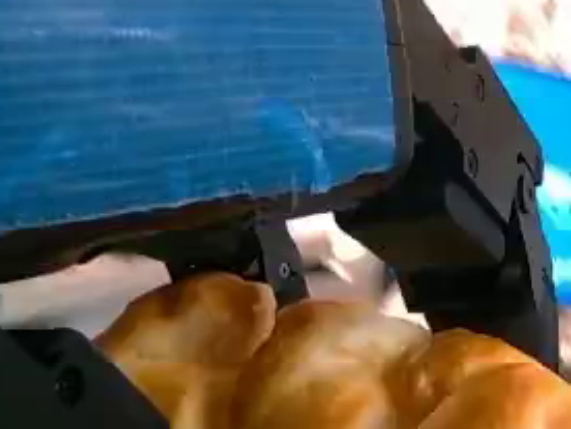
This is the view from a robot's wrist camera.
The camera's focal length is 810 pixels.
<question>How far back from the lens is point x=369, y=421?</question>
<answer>About 10.3cm.</answer>
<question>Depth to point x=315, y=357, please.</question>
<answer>About 11.2cm.</answer>
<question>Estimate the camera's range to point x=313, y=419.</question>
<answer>About 10.3cm.</answer>
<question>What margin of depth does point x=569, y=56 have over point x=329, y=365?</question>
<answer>About 436.4cm.</answer>
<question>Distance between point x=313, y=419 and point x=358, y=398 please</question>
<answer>About 0.7cm.</answer>
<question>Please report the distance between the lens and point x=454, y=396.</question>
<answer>About 10.2cm.</answer>
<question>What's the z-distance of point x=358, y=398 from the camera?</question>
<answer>About 10.5cm.</answer>
